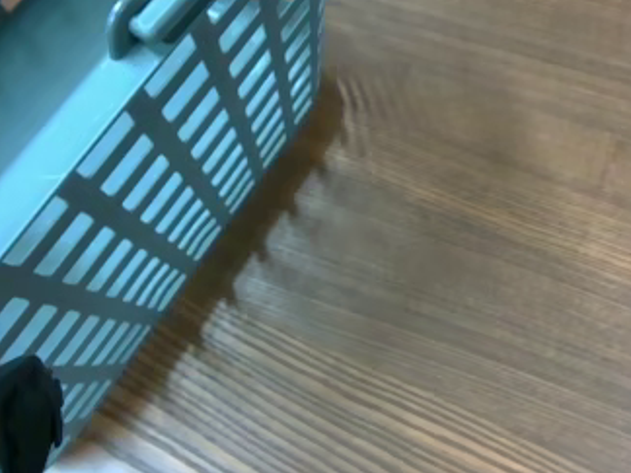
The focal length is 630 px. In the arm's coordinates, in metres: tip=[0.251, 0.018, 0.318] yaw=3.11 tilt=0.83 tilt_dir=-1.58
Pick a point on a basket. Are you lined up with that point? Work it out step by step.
Basket: pixel (32, 90)
Where the gripper would land if it went straight down: (378, 410)
Error right in the picture ≈ -0.254 m
Error up in the picture ≈ 0.214 m
Picture right, in the arm's axes = (cos(yaw), sin(yaw)) = (cos(3.11), sin(3.11)) = (-1.000, 0.032)
Picture up, in the arm's axes = (-sin(yaw), cos(yaw)) = (-0.032, -1.000)
Move = error right × picture right + error up × picture up = -0.254 × (-1.000, 0.032) + 0.214 × (-0.032, -1.000) = (0.247, -0.222) m
New position = tip + move = (0.251, 0.018) + (0.247, -0.222) = (0.498, -0.204) m
Length of the move = √(0.247² + (-0.222)²) = 0.332 m
Lined up (within 0.02 m)? 0.332 ≥ 0.02, so no
